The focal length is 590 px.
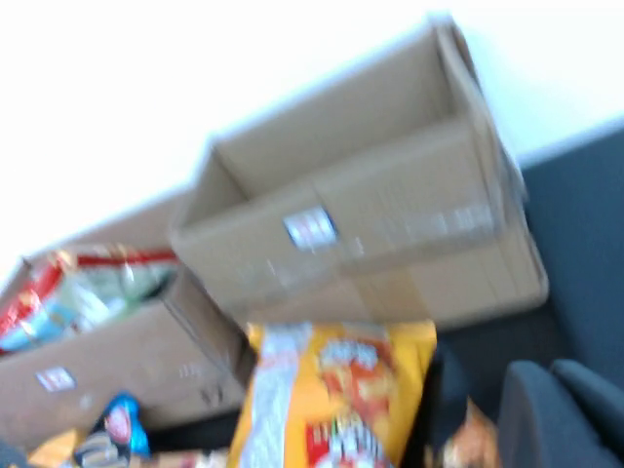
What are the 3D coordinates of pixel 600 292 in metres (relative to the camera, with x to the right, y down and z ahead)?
(0.243, 0.038, 0.500)

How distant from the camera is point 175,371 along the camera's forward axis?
23.33 inches

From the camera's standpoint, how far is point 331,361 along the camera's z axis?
493mm

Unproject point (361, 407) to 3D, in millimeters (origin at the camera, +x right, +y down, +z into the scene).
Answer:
(39, 124, 457)

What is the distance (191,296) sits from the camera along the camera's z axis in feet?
1.874

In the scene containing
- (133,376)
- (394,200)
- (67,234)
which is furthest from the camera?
(67,234)

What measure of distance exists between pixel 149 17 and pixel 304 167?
23.1cm

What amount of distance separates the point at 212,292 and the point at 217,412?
148mm

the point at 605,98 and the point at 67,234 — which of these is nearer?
the point at 605,98

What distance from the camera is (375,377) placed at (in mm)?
486

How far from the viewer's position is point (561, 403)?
3.82 inches

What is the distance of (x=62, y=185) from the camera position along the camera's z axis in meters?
0.798

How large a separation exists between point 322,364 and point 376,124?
10.89 inches

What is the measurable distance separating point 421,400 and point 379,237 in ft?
0.485

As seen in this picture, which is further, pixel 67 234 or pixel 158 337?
pixel 67 234

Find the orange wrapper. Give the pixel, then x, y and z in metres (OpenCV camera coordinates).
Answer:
(468, 438), at (0.114, 0.139, 0.431)

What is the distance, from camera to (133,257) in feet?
2.361

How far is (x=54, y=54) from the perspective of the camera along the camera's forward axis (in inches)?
26.79
